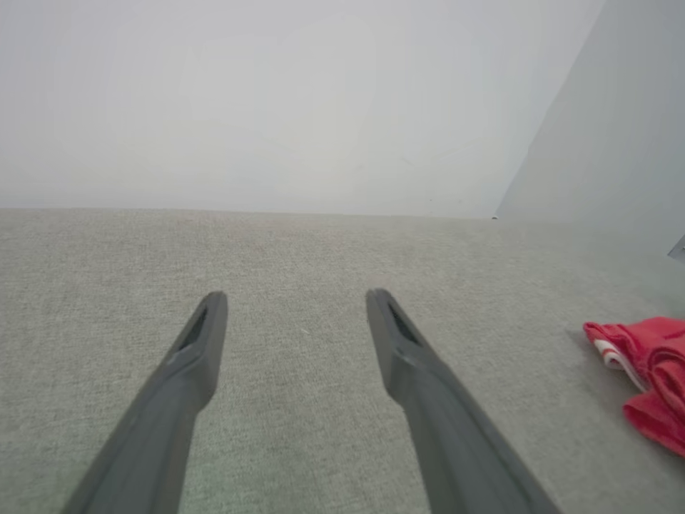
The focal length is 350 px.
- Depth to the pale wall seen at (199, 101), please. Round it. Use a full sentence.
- The camera is separated from the pale wall seen at (199, 101) by 42 cm.
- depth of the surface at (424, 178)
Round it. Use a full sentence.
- The distance between the lens and the surface at (424, 178) is 65 cm.
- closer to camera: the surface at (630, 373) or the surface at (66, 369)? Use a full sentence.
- Comparing how far the surface at (630, 373) and the surface at (66, 369) are from the camera, the nearer is the surface at (66, 369).
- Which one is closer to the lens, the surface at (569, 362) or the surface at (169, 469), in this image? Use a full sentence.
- In the depth comparison of the surface at (569, 362) and the surface at (169, 469), the closer one is the surface at (169, 469).
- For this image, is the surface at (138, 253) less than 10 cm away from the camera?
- no
